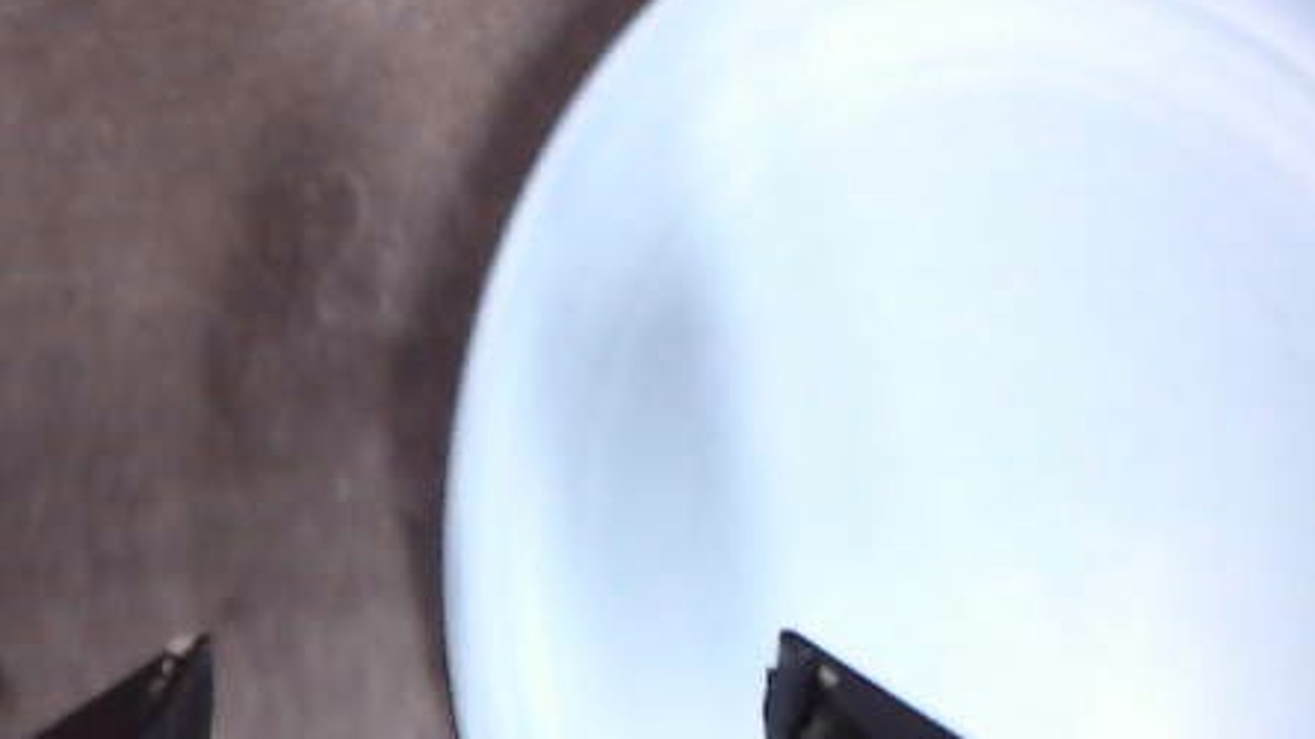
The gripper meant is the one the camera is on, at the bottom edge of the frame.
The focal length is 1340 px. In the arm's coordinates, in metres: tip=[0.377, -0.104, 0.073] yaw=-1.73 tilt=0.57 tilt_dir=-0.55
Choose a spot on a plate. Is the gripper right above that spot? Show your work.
Plate: at (947, 320)
Where the gripper would land: (402, 703)
Error right in the picture ≈ 0.081 m
Error up in the picture ≈ 0.055 m
Picture right, in the arm's axes = (cos(yaw), sin(yaw)) = (cos(-1.73), sin(-1.73)) = (-0.159, -0.987)
Picture up, in the arm's axes = (-sin(yaw), cos(yaw)) = (0.987, -0.159)
Move = error right × picture right + error up × picture up = 0.081 × (-0.159, -0.987) + 0.055 × (0.987, -0.159) = (0.041, -0.089) m
Target = tip + move = (0.377, -0.104) + (0.041, -0.089) = (0.418, -0.193) m
Distance to move = √(0.041² + (-0.089)²) = 0.098 m
Lined up (within 0.02 m)? 0.098 ≥ 0.02, so no
